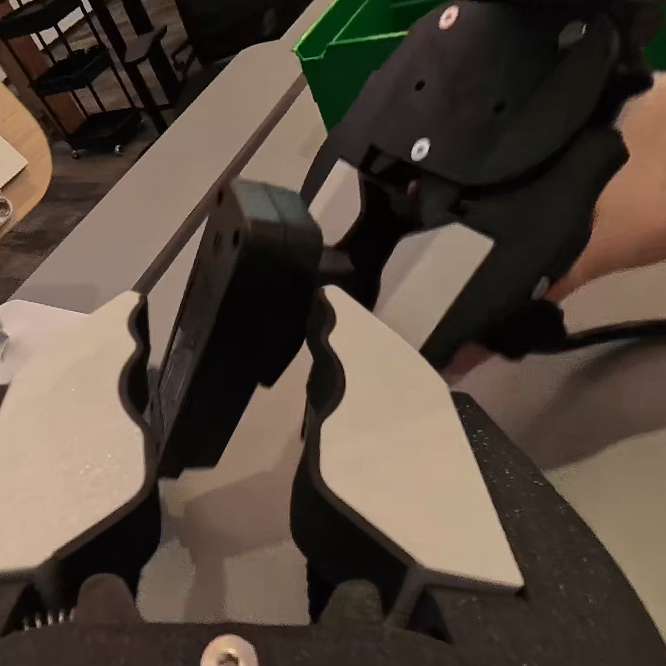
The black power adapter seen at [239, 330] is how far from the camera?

Approximately 5.5 inches.

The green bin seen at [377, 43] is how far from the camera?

Approximately 15.1 inches.

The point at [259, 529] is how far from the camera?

Approximately 10.2 inches.

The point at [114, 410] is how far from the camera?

Approximately 3.1 inches.

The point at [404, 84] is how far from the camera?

Approximately 6.4 inches.

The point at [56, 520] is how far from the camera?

Approximately 2.4 inches.

